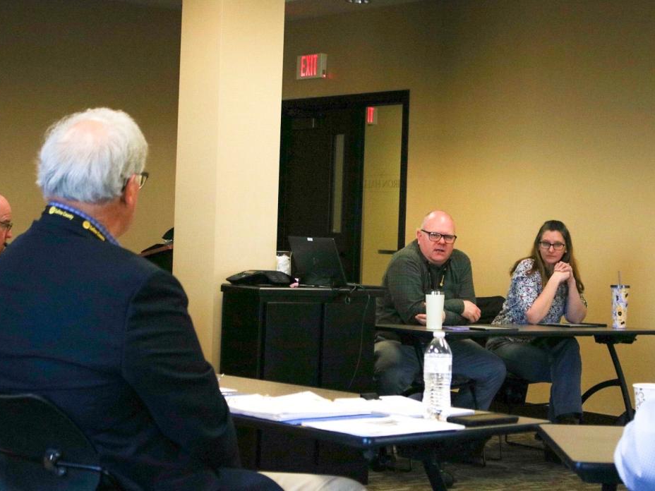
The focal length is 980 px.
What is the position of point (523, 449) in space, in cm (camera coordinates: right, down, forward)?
(120, 124, 601)

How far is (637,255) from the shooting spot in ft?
22.5

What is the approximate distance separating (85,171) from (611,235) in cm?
560

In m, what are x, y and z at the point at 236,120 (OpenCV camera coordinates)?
(-0.48, -0.66, 5.22)

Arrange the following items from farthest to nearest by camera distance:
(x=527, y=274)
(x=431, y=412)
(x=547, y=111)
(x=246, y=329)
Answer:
1. (x=547, y=111)
2. (x=527, y=274)
3. (x=246, y=329)
4. (x=431, y=412)

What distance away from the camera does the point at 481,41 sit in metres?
7.94

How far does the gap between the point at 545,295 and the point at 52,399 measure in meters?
4.33

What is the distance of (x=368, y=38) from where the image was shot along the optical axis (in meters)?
8.68

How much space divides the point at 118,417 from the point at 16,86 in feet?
23.4

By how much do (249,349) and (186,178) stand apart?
3.47 feet

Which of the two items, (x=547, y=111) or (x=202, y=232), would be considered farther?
(x=547, y=111)

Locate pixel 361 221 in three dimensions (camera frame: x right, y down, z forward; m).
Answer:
(0.31, -0.22, 8.87)

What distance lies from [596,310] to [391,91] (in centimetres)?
267

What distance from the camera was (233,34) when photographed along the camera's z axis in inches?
205

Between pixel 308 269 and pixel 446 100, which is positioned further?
pixel 446 100

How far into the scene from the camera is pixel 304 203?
925cm

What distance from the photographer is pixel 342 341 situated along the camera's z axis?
5.05 m

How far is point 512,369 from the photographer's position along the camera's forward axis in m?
5.72

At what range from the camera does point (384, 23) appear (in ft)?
28.2

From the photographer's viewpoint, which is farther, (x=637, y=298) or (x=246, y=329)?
(x=637, y=298)

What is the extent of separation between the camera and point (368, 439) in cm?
203

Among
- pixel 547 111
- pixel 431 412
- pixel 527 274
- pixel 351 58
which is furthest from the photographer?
pixel 351 58

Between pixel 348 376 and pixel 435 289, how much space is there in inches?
35.5
